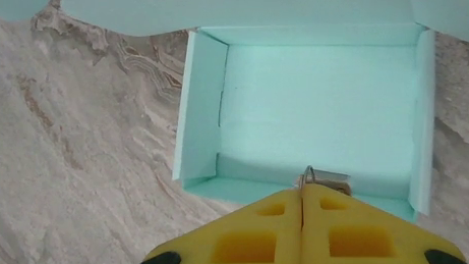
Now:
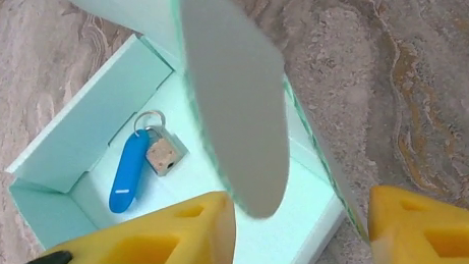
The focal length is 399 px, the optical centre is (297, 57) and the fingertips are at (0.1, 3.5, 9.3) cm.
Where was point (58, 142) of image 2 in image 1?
[191, 139]
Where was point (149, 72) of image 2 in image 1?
[214, 55]
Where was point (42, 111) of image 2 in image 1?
[141, 140]
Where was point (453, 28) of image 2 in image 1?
out of view
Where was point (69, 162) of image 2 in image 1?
[205, 151]
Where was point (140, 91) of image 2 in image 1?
[216, 73]
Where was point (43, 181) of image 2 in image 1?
[198, 174]
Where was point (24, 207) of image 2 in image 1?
[205, 193]
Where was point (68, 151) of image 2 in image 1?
[200, 143]
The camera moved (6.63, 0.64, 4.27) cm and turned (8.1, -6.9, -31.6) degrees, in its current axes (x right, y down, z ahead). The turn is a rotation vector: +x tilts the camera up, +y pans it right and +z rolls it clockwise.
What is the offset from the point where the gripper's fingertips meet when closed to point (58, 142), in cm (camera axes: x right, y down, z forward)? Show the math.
In image 1: (191, 139)
Lens distortion: small
Without the rotation = (191, 139) rotated by (-8.1, 6.9, 31.6) degrees = (195, 138)
Disparity in x = 195 - 58 = 137 px
Pixels from centre = 195 - 297 = -102 px
Depth = (focal length · move right - pixels from centre · move ahead) / disparity = (399 · 6.63 - (-102) · 4.27) / 137 = (2645.37 - (-435.54)) / 137 = 3080.91 / 137 = 22.5 cm
Right of the camera ≈ -13.6 cm
Down from the camera ≈ 4.9 cm
From the fingertips = (right, down, depth) - fingertips = (-13.6, 4.9, 22.5) - (0.1, 3.5, 9.3) = (-13.7, 1.4, 13.2) cm
Would closing now pinch that exact spot? no
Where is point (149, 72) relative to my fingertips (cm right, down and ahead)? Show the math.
In image 1: (214, 55)
Lens distortion: small
Without the rotation = (214, 55) rotated by (-8.1, 6.9, 31.6) degrees = (259, 79)
Disparity in x = 259 - 149 = 110 px
Pixels from centre = 259 - 297 = -38 px
Depth = (focal length · move right - pixels from centre · move ahead) / disparity = (399 · 6.63 - (-38) · 4.27) / 110 = (2645.37 - (-162.26)) / 110 = 2807.63 / 110 = 25.5 cm
Right of the camera = (x - centre x) · depth / focal length = (149 - 297) · 25.5 / 399 = -9.5 cm
Down from the camera = (y - centre y) · depth / focal length = (72 - 57) · 25.5 / 399 = 1.0 cm
From the fingertips = (right, down, depth) - fingertips = (-9.5, 1.0, 25.5) - (0.1, 3.5, 9.3) = (-9.6, -2.5, 16.2) cm
Would closing now pinch that exact spot? no
